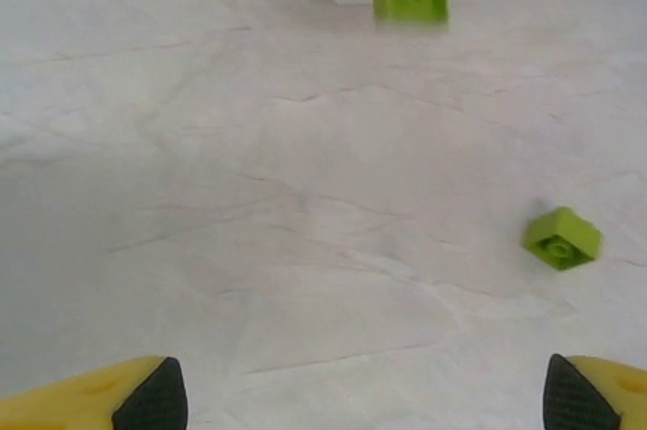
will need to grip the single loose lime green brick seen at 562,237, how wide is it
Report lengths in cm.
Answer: 4.0cm
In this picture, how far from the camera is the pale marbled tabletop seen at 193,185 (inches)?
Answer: 11.1in
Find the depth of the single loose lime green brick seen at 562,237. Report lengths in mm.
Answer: 327mm
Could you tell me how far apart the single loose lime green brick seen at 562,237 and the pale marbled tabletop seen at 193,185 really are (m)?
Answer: 0.204m
